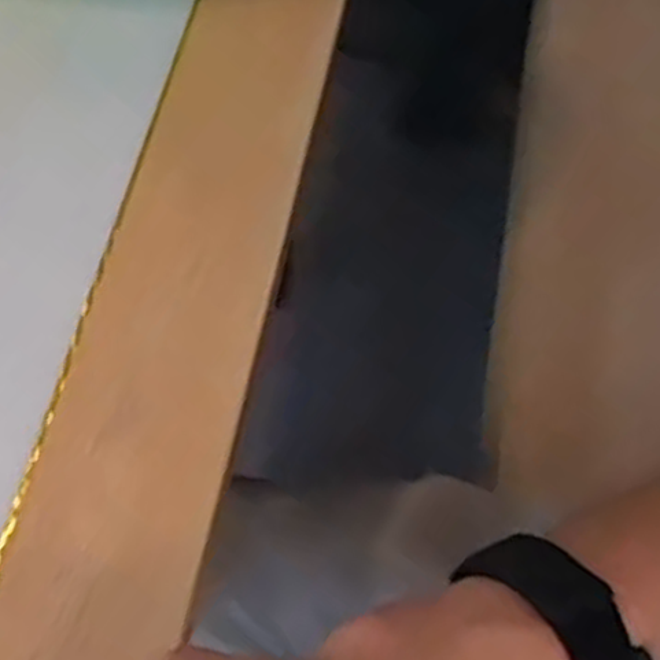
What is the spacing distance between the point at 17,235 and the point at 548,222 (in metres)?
0.423

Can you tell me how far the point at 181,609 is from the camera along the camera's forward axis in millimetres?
398

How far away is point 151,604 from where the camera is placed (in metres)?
0.394

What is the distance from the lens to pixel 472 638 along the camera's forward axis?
0.293 m

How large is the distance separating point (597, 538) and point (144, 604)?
17.4 centimetres

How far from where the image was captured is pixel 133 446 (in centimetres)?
41.6

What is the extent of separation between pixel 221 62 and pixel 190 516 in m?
0.231

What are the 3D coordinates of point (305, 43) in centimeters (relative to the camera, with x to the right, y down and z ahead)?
(-1.3, -15.6, 50.3)

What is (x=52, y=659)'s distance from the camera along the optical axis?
381 millimetres

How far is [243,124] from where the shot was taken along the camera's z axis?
0.479m

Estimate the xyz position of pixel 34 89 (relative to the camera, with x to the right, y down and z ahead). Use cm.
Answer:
(-15.9, -12.9, 48.9)

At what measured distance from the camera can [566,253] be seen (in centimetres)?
72.7

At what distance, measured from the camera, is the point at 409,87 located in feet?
4.688

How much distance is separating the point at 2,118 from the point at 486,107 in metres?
1.044

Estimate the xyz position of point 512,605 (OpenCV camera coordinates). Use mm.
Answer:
(53, 80, 305)

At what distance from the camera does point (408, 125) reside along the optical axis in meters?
1.466
